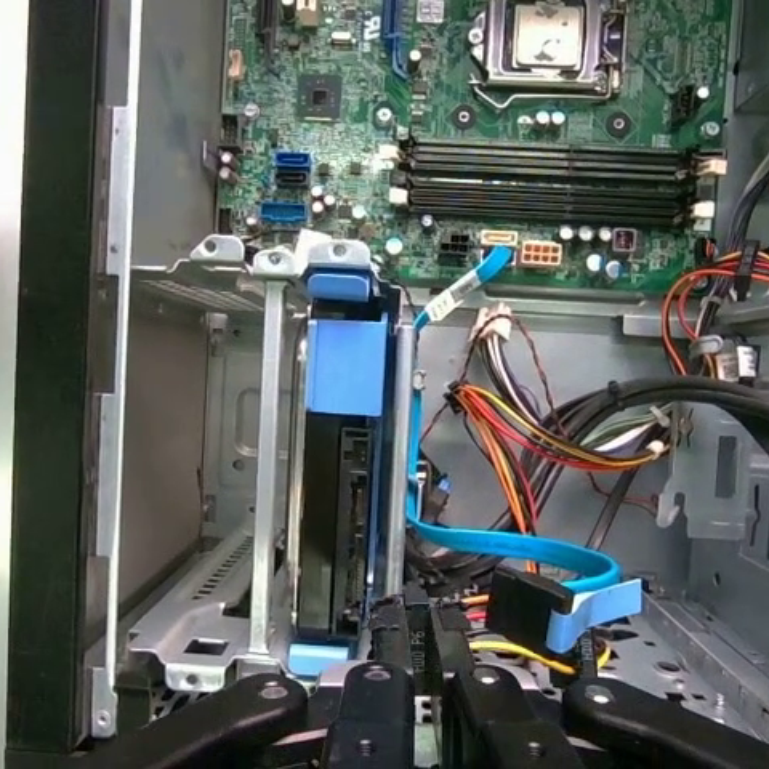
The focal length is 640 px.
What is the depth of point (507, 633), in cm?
13.1
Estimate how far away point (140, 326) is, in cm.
24.0
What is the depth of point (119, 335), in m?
0.17
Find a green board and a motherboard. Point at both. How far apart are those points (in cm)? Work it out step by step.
Green board: at (678, 39), depth: about 30.8 cm
Motherboard: at (436, 132), depth: about 31.5 cm
Difference in the image plane: about 12.7 cm
Depth difference = 31.5 - 30.8 = 0.7 cm
Distance = sqrt(difference in the image plane^2 + depth difference^2) = sqrt(12.7^2 + 0.7^2) = 12.7 cm
